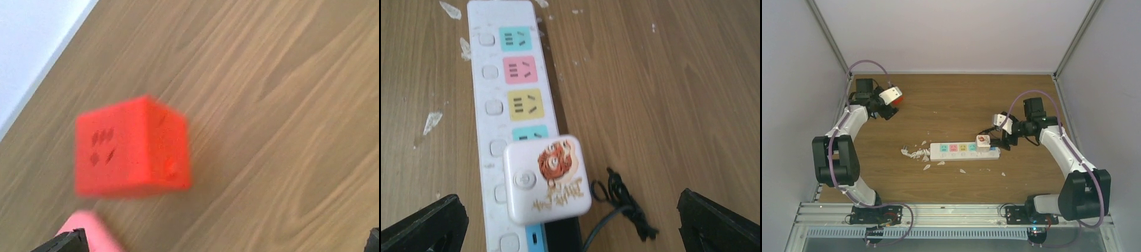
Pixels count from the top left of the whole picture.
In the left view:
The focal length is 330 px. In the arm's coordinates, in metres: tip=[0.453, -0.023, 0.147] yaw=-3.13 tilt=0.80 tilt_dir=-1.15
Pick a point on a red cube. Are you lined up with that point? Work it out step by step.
Red cube: at (131, 146)
Spot straight below the gripper: (302, 235)
Error right in the picture ≈ -0.090 m
Error up in the picture ≈ 0.056 m
Picture right, in the arm's axes = (cos(yaw), sin(yaw)) = (cos(-3.13), sin(-3.13)) = (-1.000, -0.012)
Picture up, in the arm's axes = (-sin(yaw), cos(yaw)) = (0.012, -1.000)
Move = error right × picture right + error up × picture up = -0.090 × (-1.000, -0.012) + 0.056 × (0.012, -1.000) = (0.091, -0.055) m
New position = tip + move = (0.453, -0.023) + (0.091, -0.055) = (0.544, -0.078) m
Length of the move = √(0.091² + (-0.055)²) = 0.106 m
Lined up (within 0.02 m)? 0.106 ≥ 0.02, so no
